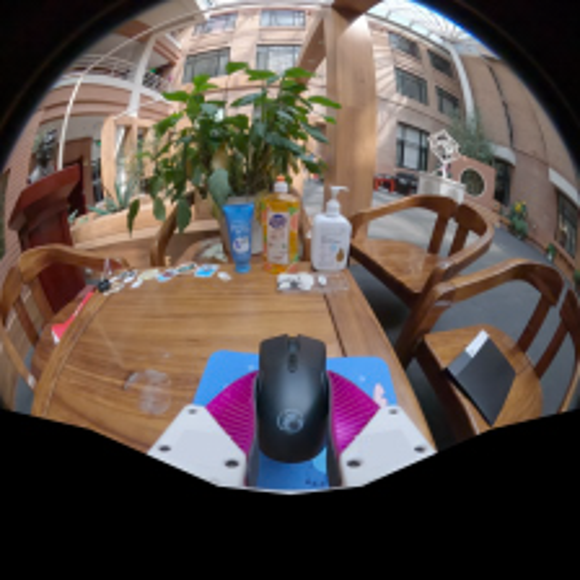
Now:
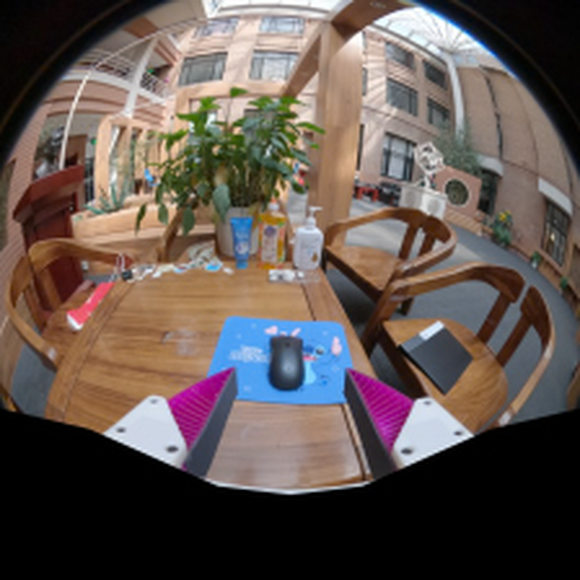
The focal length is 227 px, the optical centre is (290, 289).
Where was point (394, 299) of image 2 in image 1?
[437, 305]
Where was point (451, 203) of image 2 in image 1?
[468, 193]
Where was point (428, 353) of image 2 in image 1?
[475, 374]
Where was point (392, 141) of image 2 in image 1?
[405, 130]
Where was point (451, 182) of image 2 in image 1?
[467, 172]
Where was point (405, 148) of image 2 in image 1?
[418, 138]
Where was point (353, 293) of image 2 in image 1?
[380, 294]
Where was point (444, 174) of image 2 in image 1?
[459, 164]
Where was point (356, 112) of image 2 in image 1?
[371, 92]
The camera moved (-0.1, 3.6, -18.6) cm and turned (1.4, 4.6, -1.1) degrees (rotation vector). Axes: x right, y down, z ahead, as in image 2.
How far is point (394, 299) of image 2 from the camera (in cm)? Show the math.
Same point in image 1: (437, 305)
Lens distortion: too large to triangulate
Estimated depth ≈ 76.0 cm
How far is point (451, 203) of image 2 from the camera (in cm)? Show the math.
Same point in image 1: (468, 193)
Lens distortion: too large to triangulate
Estimated depth ≈ 616.2 cm
